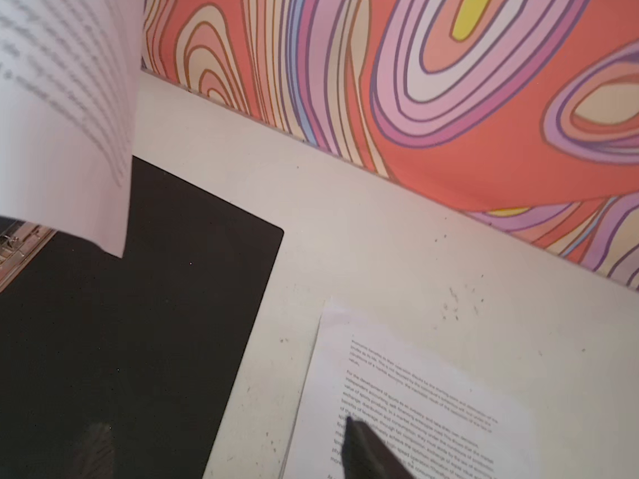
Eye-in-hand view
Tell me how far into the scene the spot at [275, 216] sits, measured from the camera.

43.9 centimeters

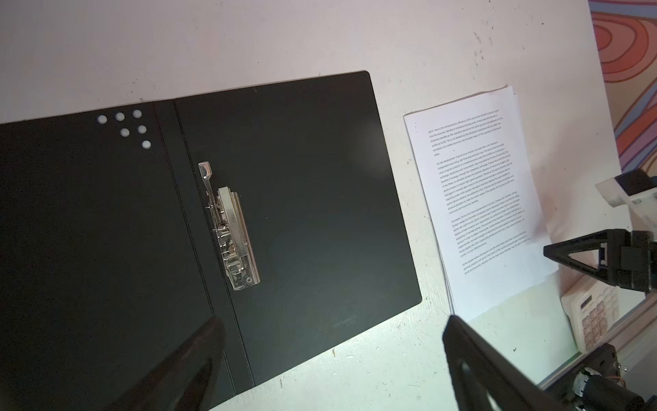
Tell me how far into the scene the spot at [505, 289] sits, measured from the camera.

37.0 centimeters

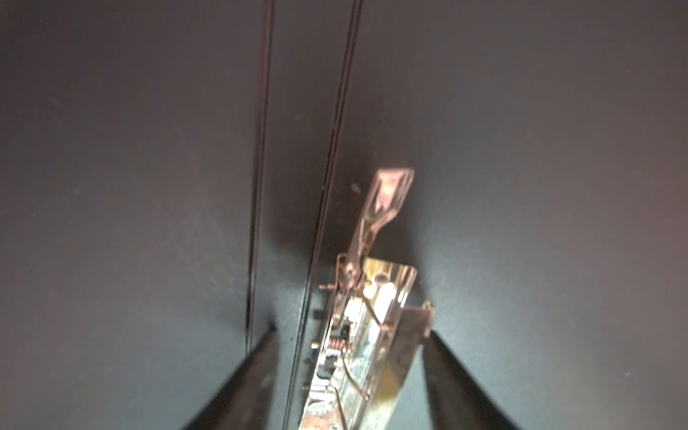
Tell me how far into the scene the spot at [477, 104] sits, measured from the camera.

6.8 centimeters

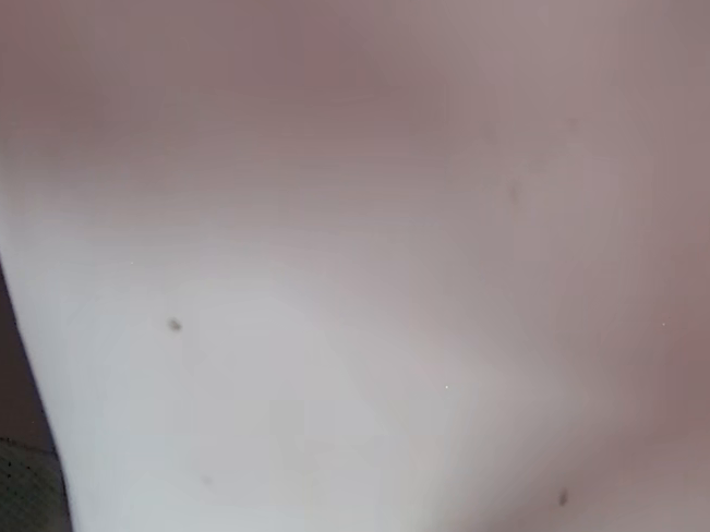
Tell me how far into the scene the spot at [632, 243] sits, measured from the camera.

8.2 centimeters

